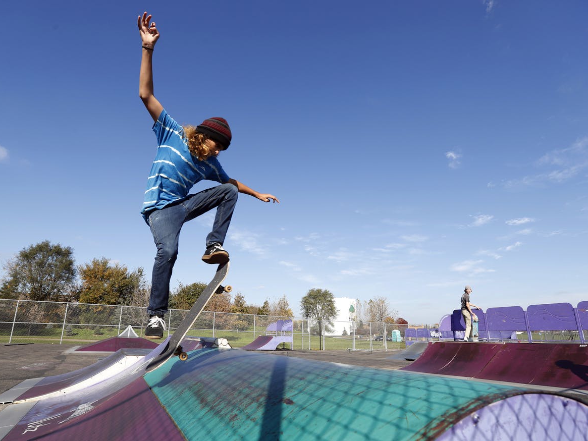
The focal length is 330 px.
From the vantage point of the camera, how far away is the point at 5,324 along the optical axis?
17.3 meters

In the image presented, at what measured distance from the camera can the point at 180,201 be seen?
2.59m

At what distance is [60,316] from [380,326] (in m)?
23.3

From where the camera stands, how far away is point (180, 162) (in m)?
2.59

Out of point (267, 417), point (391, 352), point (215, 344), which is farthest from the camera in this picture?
point (391, 352)

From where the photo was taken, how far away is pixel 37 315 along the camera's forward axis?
1882 centimetres

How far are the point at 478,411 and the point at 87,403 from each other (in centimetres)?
361

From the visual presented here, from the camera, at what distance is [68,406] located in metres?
3.31

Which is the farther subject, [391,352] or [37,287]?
[37,287]

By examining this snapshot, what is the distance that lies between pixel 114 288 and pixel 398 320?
169 feet

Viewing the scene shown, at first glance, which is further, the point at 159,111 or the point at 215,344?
the point at 215,344

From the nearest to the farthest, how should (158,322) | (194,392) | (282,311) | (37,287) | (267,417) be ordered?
(267,417)
(194,392)
(158,322)
(37,287)
(282,311)

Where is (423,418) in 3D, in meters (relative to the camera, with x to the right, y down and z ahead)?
(0.39, 0.61, 1.05)

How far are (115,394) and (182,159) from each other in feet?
7.28

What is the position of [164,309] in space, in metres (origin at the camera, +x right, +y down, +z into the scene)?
(-1.04, 0.71, 2.58)

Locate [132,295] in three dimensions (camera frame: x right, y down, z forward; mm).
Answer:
(-17077, 7903, 34054)

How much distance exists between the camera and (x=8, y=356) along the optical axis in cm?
1045

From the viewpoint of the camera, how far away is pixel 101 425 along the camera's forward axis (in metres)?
2.18

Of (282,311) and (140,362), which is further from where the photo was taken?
(282,311)

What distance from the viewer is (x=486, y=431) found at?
1037 millimetres

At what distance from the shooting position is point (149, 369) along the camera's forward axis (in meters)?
2.69

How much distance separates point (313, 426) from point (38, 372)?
9.11m

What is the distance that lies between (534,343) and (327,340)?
31654 millimetres
